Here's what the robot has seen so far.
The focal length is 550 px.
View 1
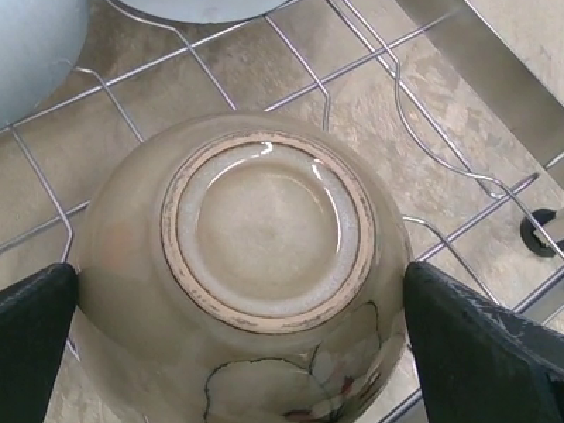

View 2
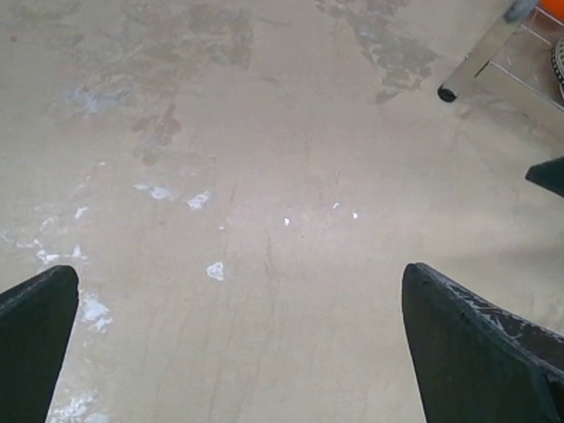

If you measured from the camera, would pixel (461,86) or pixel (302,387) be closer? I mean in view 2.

Pixel (302,387)

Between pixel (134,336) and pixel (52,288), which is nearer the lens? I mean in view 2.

Pixel (52,288)

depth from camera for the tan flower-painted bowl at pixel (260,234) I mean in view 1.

5.2 inches

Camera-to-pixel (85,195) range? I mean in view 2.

19.6 inches

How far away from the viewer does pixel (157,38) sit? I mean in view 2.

22.7 inches

